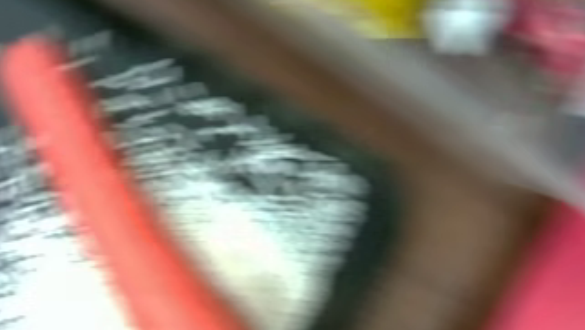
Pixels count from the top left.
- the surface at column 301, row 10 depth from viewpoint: 10.0 inches
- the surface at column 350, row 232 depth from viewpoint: 10.5 inches
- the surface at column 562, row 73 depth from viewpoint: 10.6 inches
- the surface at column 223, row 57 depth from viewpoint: 10.0 inches
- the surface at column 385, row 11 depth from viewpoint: 9.9 inches
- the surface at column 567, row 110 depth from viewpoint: 10.8 inches
